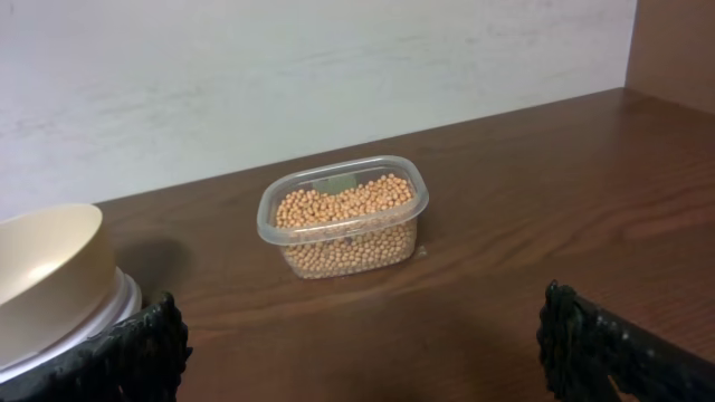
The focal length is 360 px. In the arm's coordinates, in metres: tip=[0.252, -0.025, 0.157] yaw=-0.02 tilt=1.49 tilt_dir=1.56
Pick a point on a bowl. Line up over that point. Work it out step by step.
Bowl: pixel (46, 313)
Where the gripper would land: below the image
Offset right in the image ≈ -0.248 m
Offset up in the image ≈ 0.123 m
Image right, in the arm's axes = (cos(yaw), sin(yaw)) = (cos(-0.02), sin(-0.02)) = (1.000, -0.020)
Image up, in the arm's axes = (-sin(yaw), cos(yaw)) = (0.020, 1.000)
Move = offset right × image right + offset up × image up = -0.248 × (1.000, -0.020) + 0.123 × (0.020, 1.000) = (-0.246, 0.128) m
New position = tip + move = (0.252, -0.025) + (-0.246, 0.128) = (0.006, 0.103) m
Length of the move = √((-0.246)² + 0.128²) = 0.277 m
Lined up before the move (within 0.02 m)? 0.277 ≥ 0.02, so no
